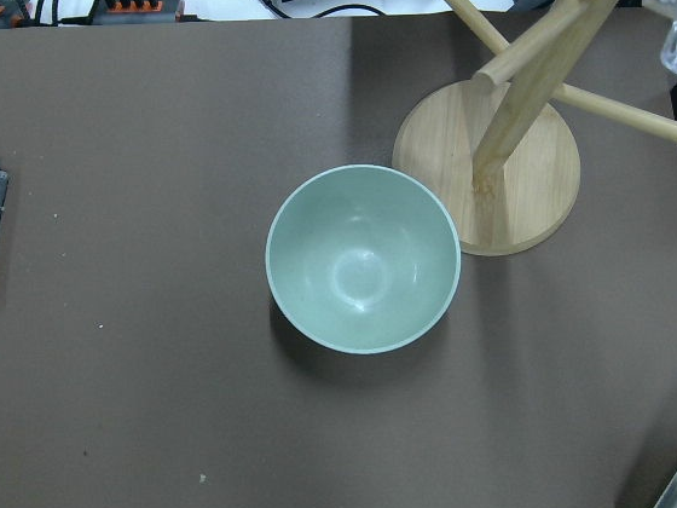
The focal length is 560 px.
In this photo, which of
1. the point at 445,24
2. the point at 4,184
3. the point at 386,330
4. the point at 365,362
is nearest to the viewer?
the point at 386,330

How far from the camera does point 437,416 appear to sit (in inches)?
16.33

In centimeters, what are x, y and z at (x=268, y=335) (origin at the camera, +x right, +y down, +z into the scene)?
(-5.3, 6.3, 43.1)

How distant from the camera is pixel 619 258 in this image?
44.0cm

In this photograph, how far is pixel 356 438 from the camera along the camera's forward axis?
0.41 m

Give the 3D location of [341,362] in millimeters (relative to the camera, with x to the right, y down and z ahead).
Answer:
(2, 82, 425)

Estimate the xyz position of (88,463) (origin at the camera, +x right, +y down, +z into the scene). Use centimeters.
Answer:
(-18.3, 15.4, 41.2)

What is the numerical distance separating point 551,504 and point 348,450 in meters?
0.15

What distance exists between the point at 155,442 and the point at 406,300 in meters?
0.21

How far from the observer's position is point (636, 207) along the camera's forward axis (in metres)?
0.45

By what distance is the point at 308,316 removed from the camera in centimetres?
39.8

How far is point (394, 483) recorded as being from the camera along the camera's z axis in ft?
1.33

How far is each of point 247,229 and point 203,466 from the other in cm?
18.1

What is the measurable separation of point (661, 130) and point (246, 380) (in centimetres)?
31.6

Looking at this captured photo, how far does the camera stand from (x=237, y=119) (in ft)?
1.55

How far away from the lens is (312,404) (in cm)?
41.9

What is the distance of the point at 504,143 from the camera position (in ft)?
1.26

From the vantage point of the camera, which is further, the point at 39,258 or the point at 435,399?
the point at 39,258

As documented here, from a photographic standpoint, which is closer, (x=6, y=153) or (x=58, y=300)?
(x=58, y=300)

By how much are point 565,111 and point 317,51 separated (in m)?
0.22

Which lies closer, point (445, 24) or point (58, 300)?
point (58, 300)

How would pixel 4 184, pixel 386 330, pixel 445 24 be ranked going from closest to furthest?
pixel 386 330 < pixel 4 184 < pixel 445 24

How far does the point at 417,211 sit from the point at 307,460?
0.20 metres
